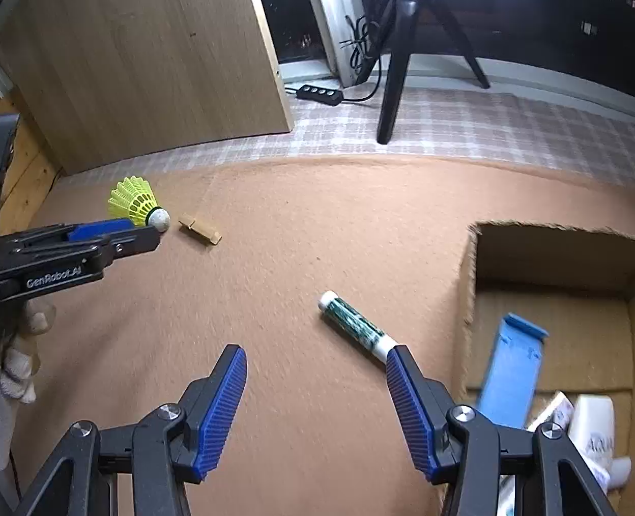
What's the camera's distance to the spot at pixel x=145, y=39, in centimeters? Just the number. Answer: 27.9
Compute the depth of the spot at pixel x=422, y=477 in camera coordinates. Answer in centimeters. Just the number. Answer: 15.6
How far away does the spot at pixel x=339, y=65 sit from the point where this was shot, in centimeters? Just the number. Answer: 36.0
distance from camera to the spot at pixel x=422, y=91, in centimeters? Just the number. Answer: 35.1
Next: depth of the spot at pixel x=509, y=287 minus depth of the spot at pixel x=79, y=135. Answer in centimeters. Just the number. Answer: -23.3
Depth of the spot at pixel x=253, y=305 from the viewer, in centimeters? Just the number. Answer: 24.9
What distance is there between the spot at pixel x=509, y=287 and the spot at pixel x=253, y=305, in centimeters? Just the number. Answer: 19.9
